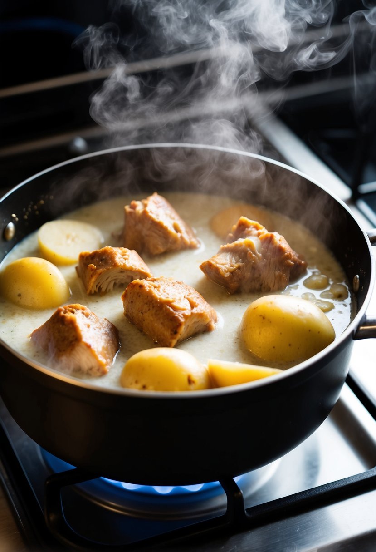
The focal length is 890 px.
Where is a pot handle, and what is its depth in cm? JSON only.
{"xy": [367, 319], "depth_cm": 50.2}
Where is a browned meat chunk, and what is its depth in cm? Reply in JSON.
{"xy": [253, 261], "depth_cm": 60.9}
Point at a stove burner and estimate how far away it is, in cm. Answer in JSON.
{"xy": [163, 495], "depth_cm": 54.4}
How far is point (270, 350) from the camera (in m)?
0.546
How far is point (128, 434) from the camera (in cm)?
47.0
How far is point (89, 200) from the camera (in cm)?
73.2
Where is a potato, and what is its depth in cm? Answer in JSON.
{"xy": [285, 329], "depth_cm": 54.0}
